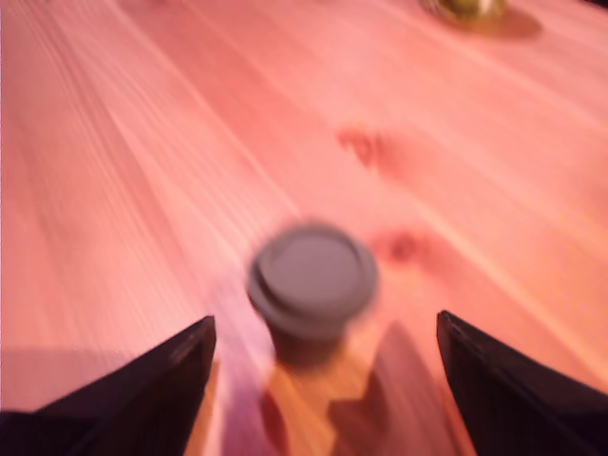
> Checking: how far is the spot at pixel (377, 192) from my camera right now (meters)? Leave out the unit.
0.198
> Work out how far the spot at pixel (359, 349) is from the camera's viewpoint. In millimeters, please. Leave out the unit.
143
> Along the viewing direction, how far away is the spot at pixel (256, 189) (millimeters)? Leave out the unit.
196
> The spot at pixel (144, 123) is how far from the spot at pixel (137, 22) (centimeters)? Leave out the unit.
13.7
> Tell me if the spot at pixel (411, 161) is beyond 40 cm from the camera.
No
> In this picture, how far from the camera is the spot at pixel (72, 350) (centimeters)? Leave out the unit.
13.9
